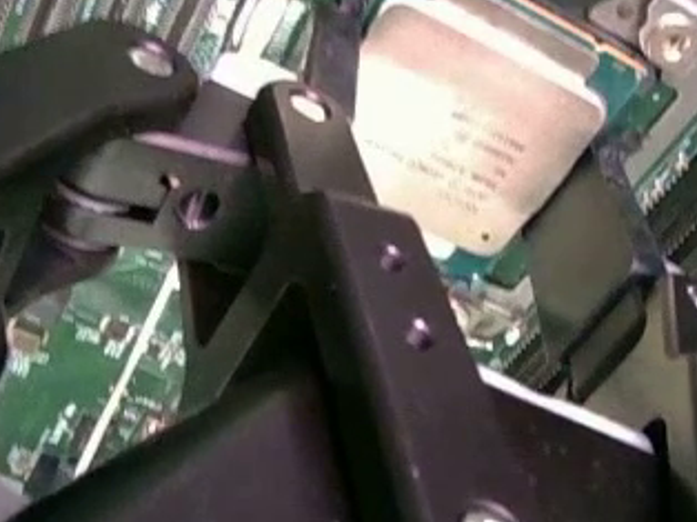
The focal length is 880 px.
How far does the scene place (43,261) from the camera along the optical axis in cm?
10.3

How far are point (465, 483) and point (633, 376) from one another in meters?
0.05

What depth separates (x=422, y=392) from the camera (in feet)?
0.23

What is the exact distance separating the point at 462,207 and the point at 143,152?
6.8 cm

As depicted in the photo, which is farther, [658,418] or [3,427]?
[3,427]

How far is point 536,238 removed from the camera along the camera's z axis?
15.2 cm

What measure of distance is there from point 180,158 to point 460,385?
0.146 ft

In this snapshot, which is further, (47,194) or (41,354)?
(41,354)

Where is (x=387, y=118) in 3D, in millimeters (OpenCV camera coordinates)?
(6, -23, 143)

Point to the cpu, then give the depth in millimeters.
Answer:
[485, 138], 144 millimeters

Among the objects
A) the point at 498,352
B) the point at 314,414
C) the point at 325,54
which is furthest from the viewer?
the point at 498,352

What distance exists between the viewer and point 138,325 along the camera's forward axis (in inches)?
7.59

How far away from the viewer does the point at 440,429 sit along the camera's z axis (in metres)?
0.07

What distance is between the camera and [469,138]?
14.4 centimetres

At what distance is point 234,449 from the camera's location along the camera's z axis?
68 millimetres

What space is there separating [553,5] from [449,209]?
0.04m

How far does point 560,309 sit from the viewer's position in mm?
135

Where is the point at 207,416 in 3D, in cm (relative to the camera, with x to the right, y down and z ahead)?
(-1.1, 1.2, 7.1)
